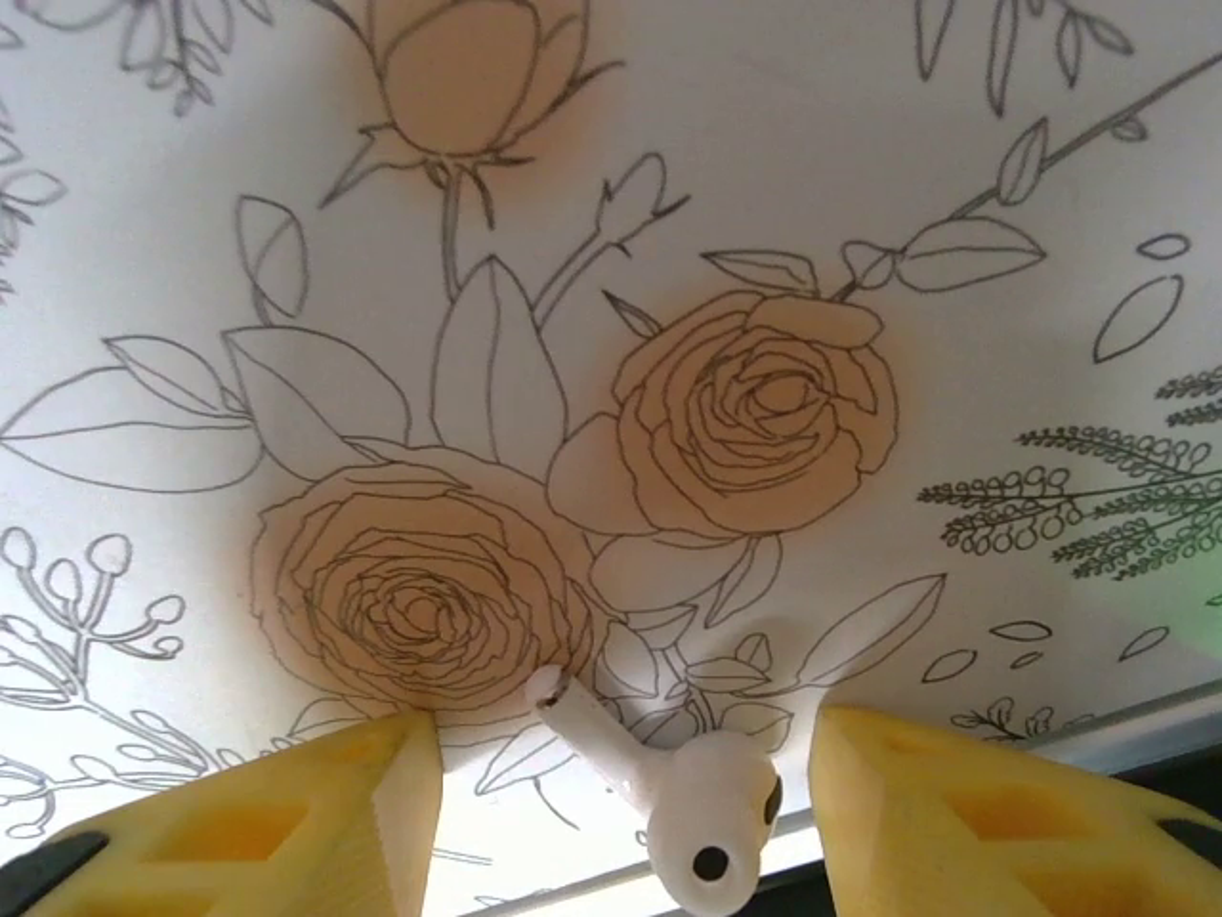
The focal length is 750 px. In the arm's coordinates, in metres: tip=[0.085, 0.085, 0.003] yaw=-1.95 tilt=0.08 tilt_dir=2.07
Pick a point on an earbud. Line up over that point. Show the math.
Earbud: at (707, 793)
Going straight down, the gripper lands at: (626, 742)
Gap right in the picture ≈ 0.009 m
Gap up in the picture ≈ 0.004 m
Picture right, in the arm's axes = (cos(yaw), sin(yaw)) = (cos(-1.95), sin(-1.95)) = (-0.370, -0.929)
Picture up, in the arm's axes = (-sin(yaw), cos(yaw)) = (0.929, -0.370)
Move = gap right · picture right + gap up · picture up = 0.009 · (-0.370, -0.929) + 0.004 · (0.929, -0.370) = (0.000, -0.010) m
Goal = tip + move = (0.085, 0.085) + (0.000, -0.010) = (0.085, 0.075) m
Length of the move = √(0.000² + (-0.010)²) = 0.010 m
Lined up to begin with (within 0.02 m)? 0.010 < 0.02, so yes
